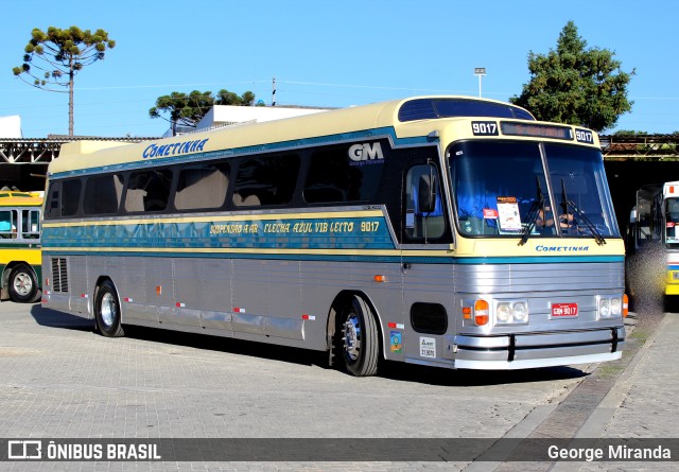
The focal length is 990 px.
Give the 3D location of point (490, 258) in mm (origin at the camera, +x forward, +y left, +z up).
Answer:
(10633, -1632, -240)

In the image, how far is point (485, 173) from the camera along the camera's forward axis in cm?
1098

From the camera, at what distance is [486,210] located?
10.9m

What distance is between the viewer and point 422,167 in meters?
11.3

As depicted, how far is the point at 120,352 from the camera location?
15.8 metres

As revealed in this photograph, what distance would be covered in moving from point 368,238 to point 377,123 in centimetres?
141

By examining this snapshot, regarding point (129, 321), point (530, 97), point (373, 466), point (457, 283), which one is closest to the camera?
point (373, 466)

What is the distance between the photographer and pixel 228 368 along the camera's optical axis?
537 inches

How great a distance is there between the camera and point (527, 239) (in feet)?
35.8

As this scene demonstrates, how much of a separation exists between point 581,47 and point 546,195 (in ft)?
163

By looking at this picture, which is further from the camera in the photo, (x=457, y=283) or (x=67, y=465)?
(x=457, y=283)

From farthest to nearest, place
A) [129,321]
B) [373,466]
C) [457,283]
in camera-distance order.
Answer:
1. [129,321]
2. [457,283]
3. [373,466]

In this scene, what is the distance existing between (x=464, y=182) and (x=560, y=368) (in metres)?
3.74

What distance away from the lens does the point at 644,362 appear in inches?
531

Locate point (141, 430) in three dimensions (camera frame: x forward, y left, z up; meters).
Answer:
(8.92, 1.79, -1.76)

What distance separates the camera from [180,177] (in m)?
16.1

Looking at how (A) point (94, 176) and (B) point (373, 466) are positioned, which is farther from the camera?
(A) point (94, 176)

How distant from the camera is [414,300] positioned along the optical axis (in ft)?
37.5

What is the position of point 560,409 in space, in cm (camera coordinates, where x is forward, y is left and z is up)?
(990, -222, -175)

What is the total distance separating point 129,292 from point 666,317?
11.4 m

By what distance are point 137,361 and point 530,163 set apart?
668 centimetres

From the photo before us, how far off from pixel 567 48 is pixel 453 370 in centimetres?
4856

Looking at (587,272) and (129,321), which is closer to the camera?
(587,272)
